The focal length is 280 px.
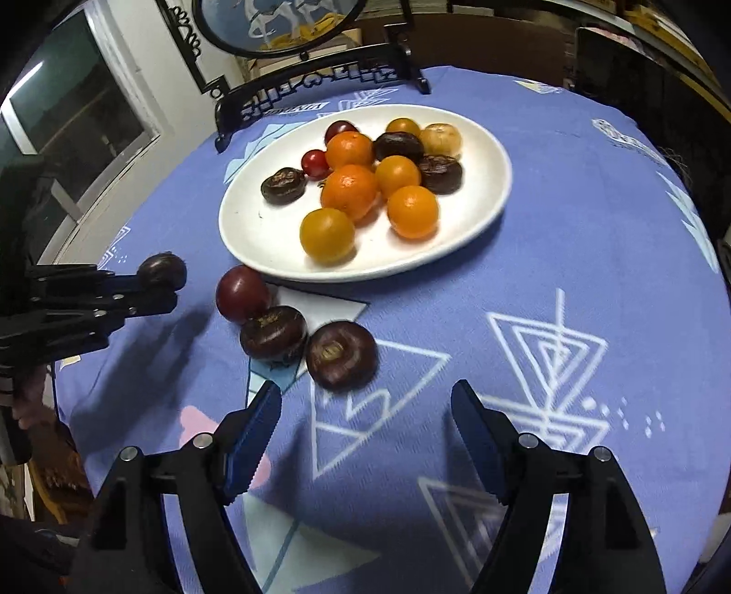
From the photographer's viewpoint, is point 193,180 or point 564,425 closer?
point 564,425

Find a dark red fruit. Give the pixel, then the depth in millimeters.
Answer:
(242, 294), 169 millimeters

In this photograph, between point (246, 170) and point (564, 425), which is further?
point (246, 170)

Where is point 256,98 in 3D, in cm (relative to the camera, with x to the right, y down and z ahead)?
(-20.8, -39.8, 38.6)

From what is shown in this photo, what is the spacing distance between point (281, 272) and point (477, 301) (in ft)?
0.399

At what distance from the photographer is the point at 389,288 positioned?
184mm

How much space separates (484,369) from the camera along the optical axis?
146 millimetres

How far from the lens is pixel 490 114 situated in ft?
0.951

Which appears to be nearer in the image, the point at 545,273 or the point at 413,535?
the point at 413,535

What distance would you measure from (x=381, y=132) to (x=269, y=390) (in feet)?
0.968

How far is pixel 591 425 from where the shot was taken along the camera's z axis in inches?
4.44

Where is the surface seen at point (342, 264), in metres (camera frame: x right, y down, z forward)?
(-0.017, -0.032, 0.191)

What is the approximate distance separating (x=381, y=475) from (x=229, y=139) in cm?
56.6

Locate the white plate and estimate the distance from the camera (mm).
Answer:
[256, 229], 227 mm

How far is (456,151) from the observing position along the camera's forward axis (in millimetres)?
214

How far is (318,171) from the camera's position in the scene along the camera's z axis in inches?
9.32

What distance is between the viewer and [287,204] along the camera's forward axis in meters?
0.240

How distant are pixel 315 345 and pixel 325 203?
0.333 ft

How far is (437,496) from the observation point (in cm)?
11.7
